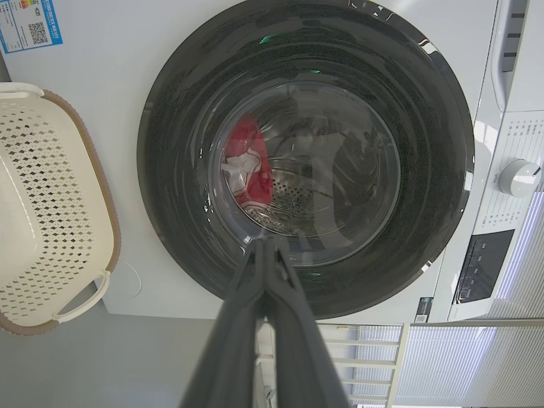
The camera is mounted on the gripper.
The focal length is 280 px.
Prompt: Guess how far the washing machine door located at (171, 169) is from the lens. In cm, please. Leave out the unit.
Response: 37.3

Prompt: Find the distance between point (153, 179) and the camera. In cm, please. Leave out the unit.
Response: 37.7

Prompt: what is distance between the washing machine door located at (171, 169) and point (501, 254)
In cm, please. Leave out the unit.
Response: 51.8

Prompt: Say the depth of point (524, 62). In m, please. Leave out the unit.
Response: 0.310

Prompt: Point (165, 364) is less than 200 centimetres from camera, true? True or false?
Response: True

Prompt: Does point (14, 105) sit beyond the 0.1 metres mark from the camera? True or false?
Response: True

